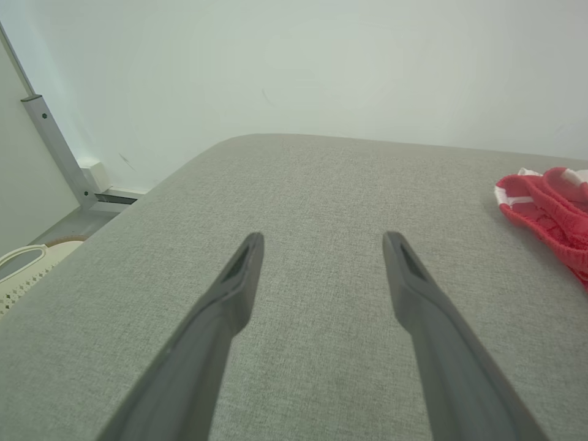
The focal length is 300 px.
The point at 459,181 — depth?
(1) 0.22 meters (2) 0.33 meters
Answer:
2
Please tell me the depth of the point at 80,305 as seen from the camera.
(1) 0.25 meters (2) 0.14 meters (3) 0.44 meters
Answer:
1
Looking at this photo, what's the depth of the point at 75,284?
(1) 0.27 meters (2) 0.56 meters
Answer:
1
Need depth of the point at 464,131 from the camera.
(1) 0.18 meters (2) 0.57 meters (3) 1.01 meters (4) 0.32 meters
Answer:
2
